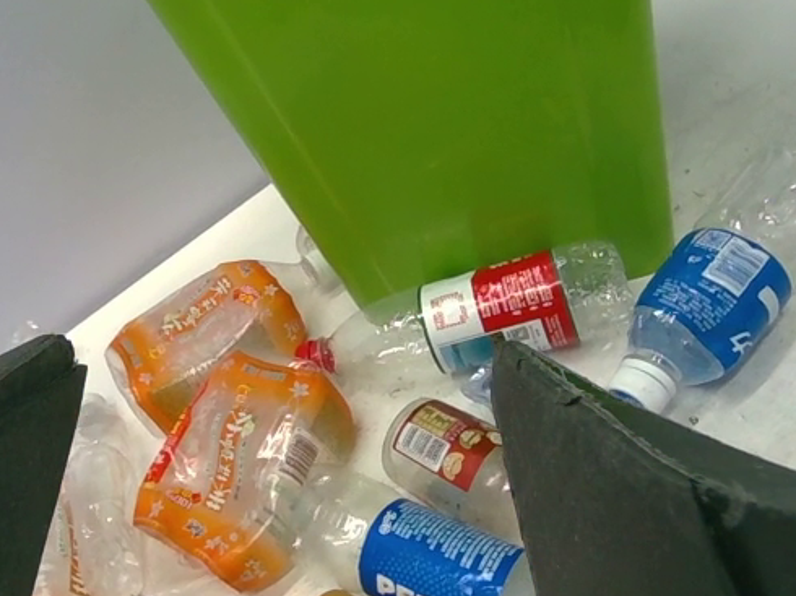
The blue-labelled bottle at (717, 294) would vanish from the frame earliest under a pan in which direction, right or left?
left

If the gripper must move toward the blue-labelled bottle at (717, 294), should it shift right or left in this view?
right

